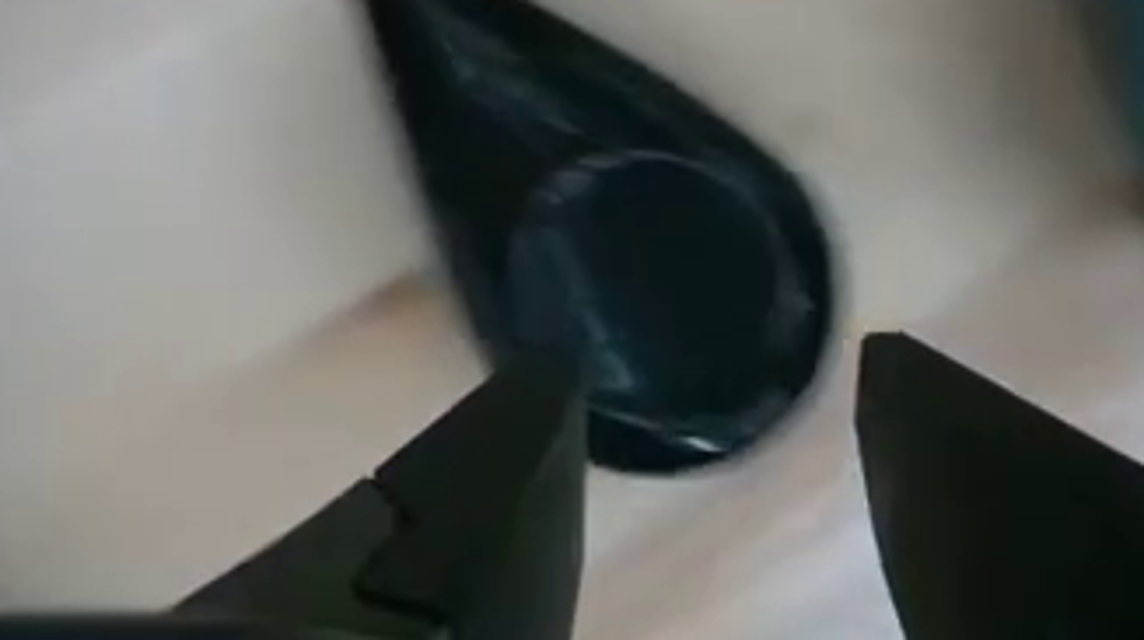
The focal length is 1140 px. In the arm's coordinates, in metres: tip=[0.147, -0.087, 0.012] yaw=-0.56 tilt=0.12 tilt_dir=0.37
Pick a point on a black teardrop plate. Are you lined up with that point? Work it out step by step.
Black teardrop plate: at (631, 236)
Where the gripper would land: (679, 257)
Gap right in the picture: about -0.007 m
Gap up in the picture: about 0.003 m
Picture right, in the arm's axes = (cos(yaw), sin(yaw)) = (cos(-0.56), sin(-0.56)) = (0.847, -0.531)
Picture up, in the arm's axes = (-sin(yaw), cos(yaw)) = (0.531, 0.847)
Move = gap right * picture right + gap up * picture up = -0.007 * (0.847, -0.531) + 0.003 * (0.531, 0.847) = (-0.004, 0.006) m
Target = tip + move = (0.147, -0.087) + (-0.004, 0.006) = (0.143, -0.081) m
Distance to move = sqrt((-0.004)^2 + 0.006^2) = 0.007 m
Lined up (within 0.02 m)? 0.007 < 0.02, so yes
